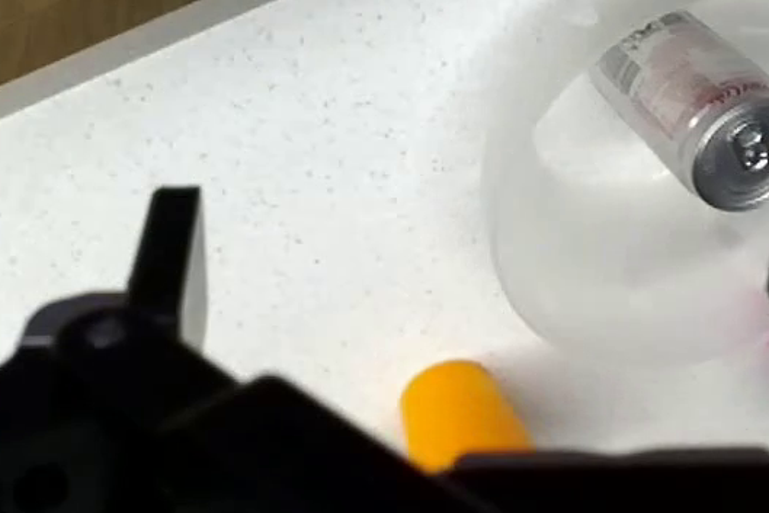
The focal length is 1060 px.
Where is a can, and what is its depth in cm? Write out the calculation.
Pixel: (697, 99)
Endpoints: (656, 155), (755, 65)
Size in pixels = sqrt((755 - 656)**2 + (155 - 65)**2) = 134 px
True size ~ 5.3 cm
Distance from the camera = focal length * true size / size in pixels = 1060 * 5.3 / 134 = 41.9 cm
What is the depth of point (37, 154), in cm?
50.2
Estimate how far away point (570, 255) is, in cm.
53.7
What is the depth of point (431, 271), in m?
0.57
